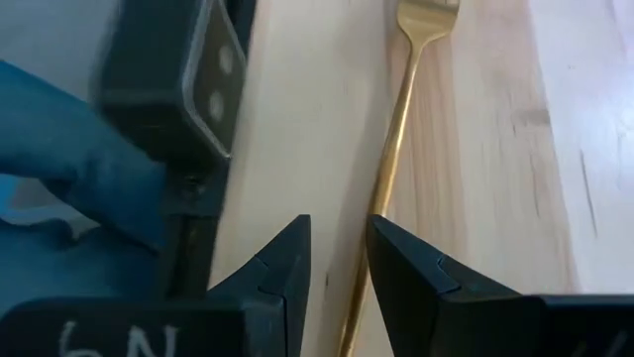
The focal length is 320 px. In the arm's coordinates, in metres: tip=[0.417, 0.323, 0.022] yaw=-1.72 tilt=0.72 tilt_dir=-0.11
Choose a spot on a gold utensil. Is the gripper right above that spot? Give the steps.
Gold utensil: at (426, 16)
Going straight down, the gripper lands at: (344, 238)
Gap right in the picture ≈ 0.040 m
Gap up in the picture ≈ 0.098 m
Picture right, in the arm's axes = (cos(yaw), sin(yaw)) = (cos(-1.72), sin(-1.72)) = (-0.149, -0.989)
Picture up, in the arm's axes = (-sin(yaw), cos(yaw)) = (0.989, -0.149)
Move = gap right * picture right + gap up * picture up = 0.040 * (-0.149, -0.989) + 0.098 * (0.989, -0.149) = (0.091, -0.054) m
Target = tip + move = (0.417, 0.323) + (0.091, -0.054) = (0.508, 0.269) m
Distance to move = sqrt(0.091^2 + (-0.054)^2) = 0.106 m
Lined up (within 0.02 m)? 0.106 >= 0.02, so no
